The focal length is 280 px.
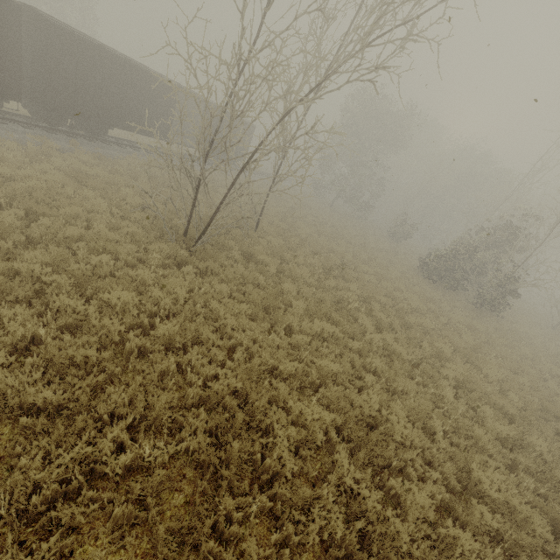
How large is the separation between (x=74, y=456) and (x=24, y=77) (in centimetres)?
1893

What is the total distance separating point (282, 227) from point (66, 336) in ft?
42.5

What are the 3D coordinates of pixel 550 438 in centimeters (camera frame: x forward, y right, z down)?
(775, 750, 440)

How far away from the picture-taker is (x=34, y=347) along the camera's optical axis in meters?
4.57

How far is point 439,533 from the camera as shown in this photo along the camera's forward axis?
15.0ft

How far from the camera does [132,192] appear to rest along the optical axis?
1188cm

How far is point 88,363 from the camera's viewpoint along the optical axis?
4.62m

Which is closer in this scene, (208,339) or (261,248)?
(208,339)

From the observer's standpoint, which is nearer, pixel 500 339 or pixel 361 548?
pixel 361 548

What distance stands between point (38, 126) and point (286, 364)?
1798cm

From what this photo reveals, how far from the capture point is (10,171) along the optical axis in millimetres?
9328

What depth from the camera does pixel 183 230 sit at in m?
10.5

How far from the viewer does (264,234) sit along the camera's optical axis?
50.5 ft

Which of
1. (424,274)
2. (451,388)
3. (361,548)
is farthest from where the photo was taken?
(424,274)

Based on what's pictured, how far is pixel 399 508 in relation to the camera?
4.44m

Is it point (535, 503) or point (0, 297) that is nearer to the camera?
point (0, 297)

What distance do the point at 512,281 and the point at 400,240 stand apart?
14112 millimetres

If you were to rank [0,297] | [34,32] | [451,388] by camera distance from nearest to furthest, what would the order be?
[0,297]
[451,388]
[34,32]

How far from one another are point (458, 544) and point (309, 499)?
7.85 feet

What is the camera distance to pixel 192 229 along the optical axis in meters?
11.6

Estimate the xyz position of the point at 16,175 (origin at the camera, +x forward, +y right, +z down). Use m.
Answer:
(9.51, -8.96, -3.55)

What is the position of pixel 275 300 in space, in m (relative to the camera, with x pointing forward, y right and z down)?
(8.62, -0.15, 0.63)

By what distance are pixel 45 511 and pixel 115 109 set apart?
1962cm
